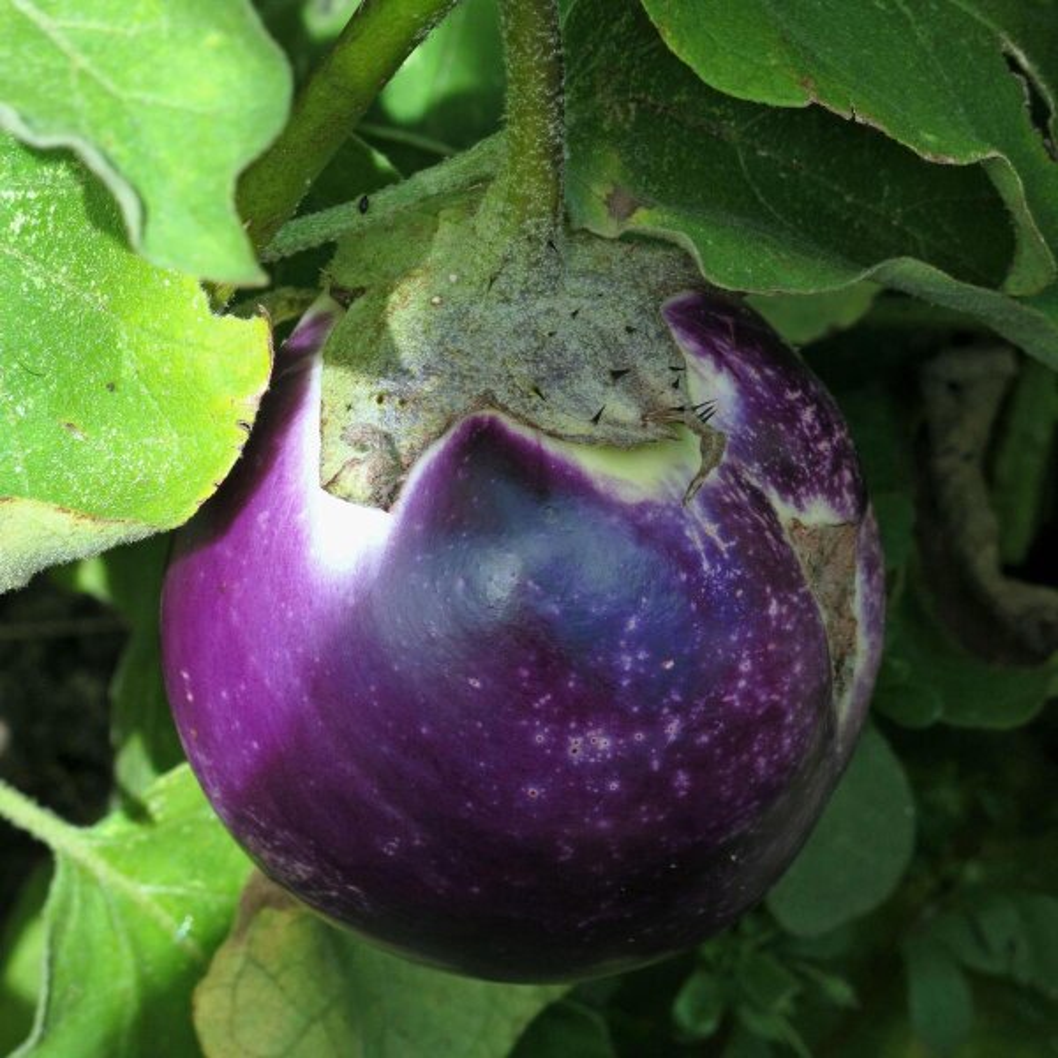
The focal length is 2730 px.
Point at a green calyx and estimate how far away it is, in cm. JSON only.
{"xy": [491, 344], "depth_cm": 41.6}
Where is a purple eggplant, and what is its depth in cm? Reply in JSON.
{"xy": [533, 663], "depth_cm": 40.3}
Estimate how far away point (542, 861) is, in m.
0.414
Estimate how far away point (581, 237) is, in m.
0.429
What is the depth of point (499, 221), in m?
0.422
